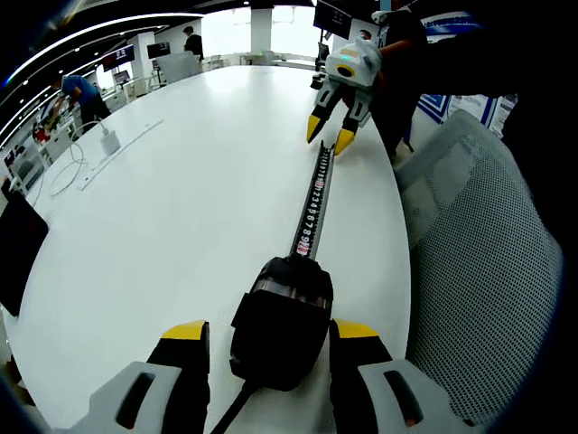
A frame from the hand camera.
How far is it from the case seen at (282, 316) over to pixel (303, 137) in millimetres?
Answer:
349 mm.
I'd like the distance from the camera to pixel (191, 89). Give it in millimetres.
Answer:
693 mm.
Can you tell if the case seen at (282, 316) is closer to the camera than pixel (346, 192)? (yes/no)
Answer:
Yes.
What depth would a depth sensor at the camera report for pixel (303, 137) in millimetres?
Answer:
346 mm.
